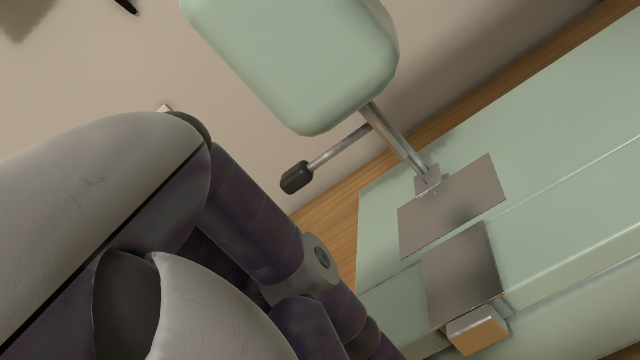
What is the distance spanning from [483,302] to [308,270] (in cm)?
13.8

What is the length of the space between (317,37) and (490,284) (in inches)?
5.57

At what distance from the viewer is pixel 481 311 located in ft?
0.85

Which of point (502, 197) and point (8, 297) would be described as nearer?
point (8, 297)

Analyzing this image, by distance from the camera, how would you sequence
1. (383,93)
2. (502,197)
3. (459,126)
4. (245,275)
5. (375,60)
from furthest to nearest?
(383,93), (459,126), (502,197), (375,60), (245,275)

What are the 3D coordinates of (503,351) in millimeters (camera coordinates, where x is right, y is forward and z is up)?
(89, 279, -83)

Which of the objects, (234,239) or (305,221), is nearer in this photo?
(234,239)

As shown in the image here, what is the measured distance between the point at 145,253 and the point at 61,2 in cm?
60.4

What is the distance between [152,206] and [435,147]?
336mm

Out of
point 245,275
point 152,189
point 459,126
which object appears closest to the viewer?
point 152,189

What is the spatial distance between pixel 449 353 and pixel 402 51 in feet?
1.28

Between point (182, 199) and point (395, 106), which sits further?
point (395, 106)

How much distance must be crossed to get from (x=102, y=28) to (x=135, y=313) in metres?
0.61

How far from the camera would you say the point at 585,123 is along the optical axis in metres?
0.31

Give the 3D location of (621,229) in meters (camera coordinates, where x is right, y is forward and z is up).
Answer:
(0.126, 0.241, -0.021)

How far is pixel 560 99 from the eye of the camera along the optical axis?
346 mm

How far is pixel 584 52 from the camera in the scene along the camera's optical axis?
1.204 feet

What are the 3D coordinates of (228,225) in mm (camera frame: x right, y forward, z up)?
(-23, 142, -11)

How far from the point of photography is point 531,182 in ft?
1.00

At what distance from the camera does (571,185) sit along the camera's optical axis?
0.927 feet

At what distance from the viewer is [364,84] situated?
0.28 meters

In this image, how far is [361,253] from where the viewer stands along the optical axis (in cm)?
37.4

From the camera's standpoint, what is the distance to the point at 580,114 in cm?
32.1
